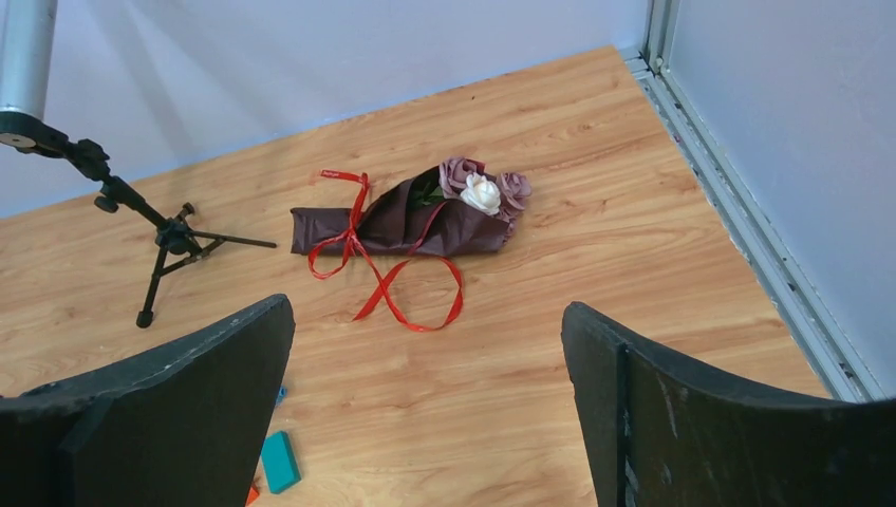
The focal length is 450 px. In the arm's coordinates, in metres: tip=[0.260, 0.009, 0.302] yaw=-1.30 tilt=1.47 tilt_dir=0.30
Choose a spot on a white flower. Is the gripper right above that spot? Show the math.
White flower: at (480, 194)
Where the gripper would land: (516, 460)
Offset right in the image ≈ -0.010 m
Offset up in the image ≈ 0.238 m
Image right, in the arm's axes = (cos(yaw), sin(yaw)) = (cos(-1.30), sin(-1.30)) = (0.267, -0.964)
Image up, in the arm's axes = (-sin(yaw), cos(yaw)) = (0.964, 0.267)
Move = offset right · image right + offset up · image up = -0.010 · (0.267, -0.964) + 0.238 · (0.964, 0.267) = (0.227, 0.073) m
Target = tip + move = (0.260, 0.009) + (0.227, 0.073) = (0.487, 0.082) m
Distance to move = √(0.227² + 0.073²) = 0.238 m
Lined up (within 0.02 m)? 0.238 ≥ 0.02, so no
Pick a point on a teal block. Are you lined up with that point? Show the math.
Teal block: at (278, 458)
Where the gripper would land: (516, 460)
Offset right in the image ≈ -0.220 m
Offset up in the image ≈ 0.005 m
Image right, in the arm's axes = (cos(yaw), sin(yaw)) = (cos(-1.30), sin(-1.30)) = (0.267, -0.964)
Image up, in the arm's axes = (-sin(yaw), cos(yaw)) = (0.964, 0.267)
Move = offset right · image right + offset up · image up = -0.220 · (0.267, -0.964) + 0.005 · (0.964, 0.267) = (-0.054, 0.213) m
Target = tip + move = (0.260, 0.009) + (-0.054, 0.213) = (0.206, 0.222) m
Distance to move = √((-0.054)² + 0.213²) = 0.220 m
Lined up (within 0.02 m)? 0.220 ≥ 0.02, so no
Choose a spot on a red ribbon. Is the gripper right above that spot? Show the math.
Red ribbon: at (353, 248)
Where the gripper would land: (516, 460)
Offset right in the image ≈ -0.166 m
Offset up in the image ≈ 0.226 m
Image right, in the arm's axes = (cos(yaw), sin(yaw)) = (cos(-1.30), sin(-1.30)) = (0.267, -0.964)
Image up, in the arm's axes = (-sin(yaw), cos(yaw)) = (0.964, 0.267)
Move = offset right · image right + offset up · image up = -0.166 · (0.267, -0.964) + 0.226 · (0.964, 0.267) = (0.174, 0.220) m
Target = tip + move = (0.260, 0.009) + (0.174, 0.220) = (0.434, 0.229) m
Distance to move = √(0.174² + 0.220²) = 0.280 m
Lined up (within 0.02 m)? 0.280 ≥ 0.02, so no
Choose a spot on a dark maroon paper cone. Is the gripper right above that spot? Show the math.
Dark maroon paper cone: at (465, 232)
Where the gripper would land: (516, 460)
Offset right in the image ≈ -0.030 m
Offset up in the image ≈ 0.212 m
Image right, in the arm's axes = (cos(yaw), sin(yaw)) = (cos(-1.30), sin(-1.30)) = (0.267, -0.964)
Image up, in the arm's axes = (-sin(yaw), cos(yaw)) = (0.964, 0.267)
Move = offset right · image right + offset up · image up = -0.030 · (0.267, -0.964) + 0.212 · (0.964, 0.267) = (0.196, 0.086) m
Target = tip + move = (0.260, 0.009) + (0.196, 0.086) = (0.456, 0.095) m
Distance to move = √(0.196² + 0.086²) = 0.214 m
Lined up (within 0.02 m)? 0.214 ≥ 0.02, so no
